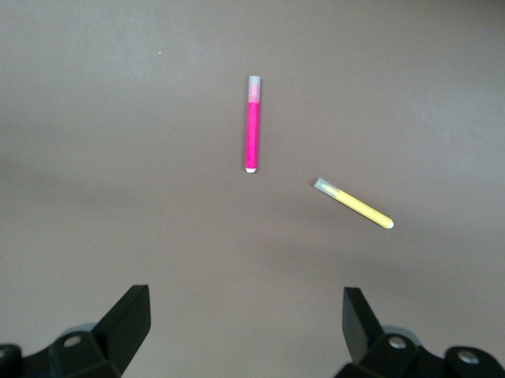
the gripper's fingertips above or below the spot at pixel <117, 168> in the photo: below
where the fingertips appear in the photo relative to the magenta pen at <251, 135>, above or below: below
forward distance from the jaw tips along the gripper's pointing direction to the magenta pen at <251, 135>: 31cm
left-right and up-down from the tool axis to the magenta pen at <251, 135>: 1cm left and 8cm up
